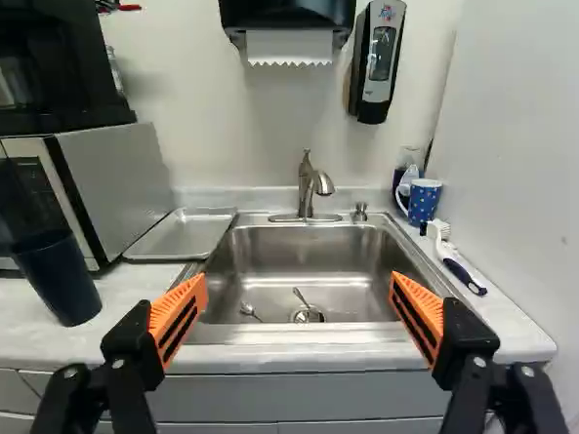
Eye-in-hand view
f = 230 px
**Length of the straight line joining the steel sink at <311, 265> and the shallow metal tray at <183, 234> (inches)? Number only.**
17.0

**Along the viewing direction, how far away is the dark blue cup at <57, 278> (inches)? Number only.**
14.8

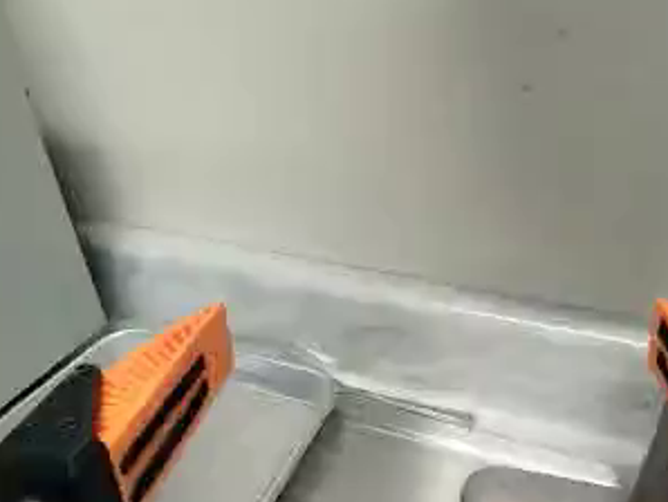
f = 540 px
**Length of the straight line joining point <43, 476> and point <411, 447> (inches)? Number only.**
13.2

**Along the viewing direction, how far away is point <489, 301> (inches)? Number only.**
16.1

